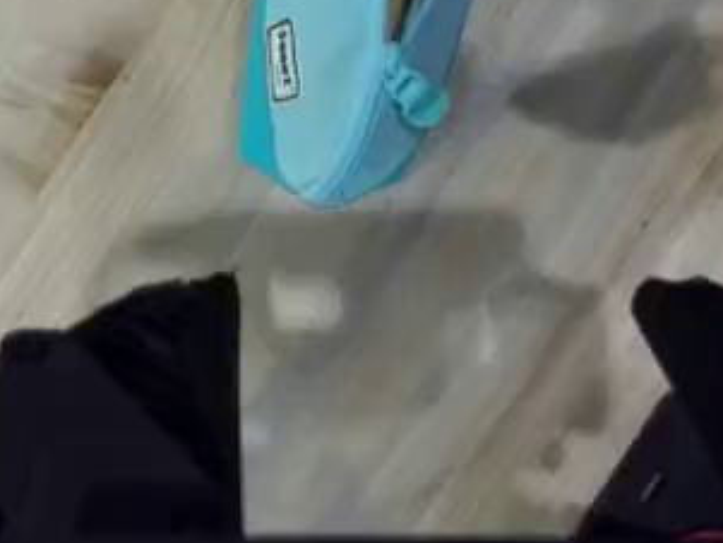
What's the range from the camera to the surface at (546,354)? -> about 16.2 inches
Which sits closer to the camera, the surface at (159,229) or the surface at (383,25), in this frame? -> the surface at (383,25)
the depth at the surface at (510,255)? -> about 16.2 inches
